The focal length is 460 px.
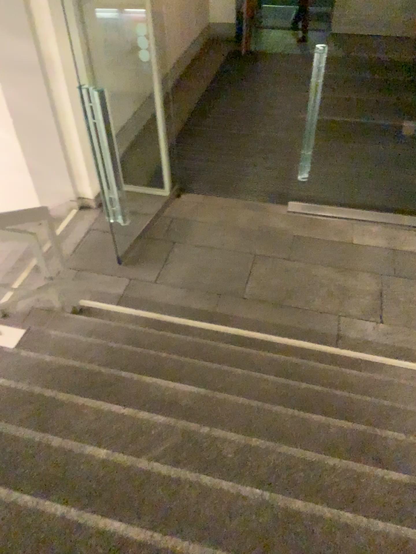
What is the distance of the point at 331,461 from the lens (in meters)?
2.04

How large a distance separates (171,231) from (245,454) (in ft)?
9.06

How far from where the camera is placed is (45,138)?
4.28 meters

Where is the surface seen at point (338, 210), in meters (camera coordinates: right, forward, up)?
(1.31, 4.63, 0.61)

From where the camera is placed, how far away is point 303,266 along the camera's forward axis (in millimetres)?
4074

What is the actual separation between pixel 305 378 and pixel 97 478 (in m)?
1.43

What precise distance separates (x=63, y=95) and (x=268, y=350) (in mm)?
2793

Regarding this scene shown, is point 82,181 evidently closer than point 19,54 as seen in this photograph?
No

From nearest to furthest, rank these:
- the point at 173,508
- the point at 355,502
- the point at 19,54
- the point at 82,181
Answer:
the point at 173,508, the point at 355,502, the point at 19,54, the point at 82,181

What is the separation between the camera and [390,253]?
4184mm

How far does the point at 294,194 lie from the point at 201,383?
2.81 metres

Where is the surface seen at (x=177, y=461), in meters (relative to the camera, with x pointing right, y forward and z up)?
(-0.13, 1.97, -0.81)

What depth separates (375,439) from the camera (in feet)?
7.43

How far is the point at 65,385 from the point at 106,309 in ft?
3.92

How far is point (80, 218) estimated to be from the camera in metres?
4.66

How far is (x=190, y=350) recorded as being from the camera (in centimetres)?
303

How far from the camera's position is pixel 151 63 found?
12.9 feet

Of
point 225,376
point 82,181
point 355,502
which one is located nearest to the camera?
point 355,502

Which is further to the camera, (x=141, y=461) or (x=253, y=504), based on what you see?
(x=141, y=461)

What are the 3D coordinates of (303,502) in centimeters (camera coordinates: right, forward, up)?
(37, 176, -88)

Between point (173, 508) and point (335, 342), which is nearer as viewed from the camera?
point (173, 508)

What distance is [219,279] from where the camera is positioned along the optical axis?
398 centimetres

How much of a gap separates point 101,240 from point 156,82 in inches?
59.3
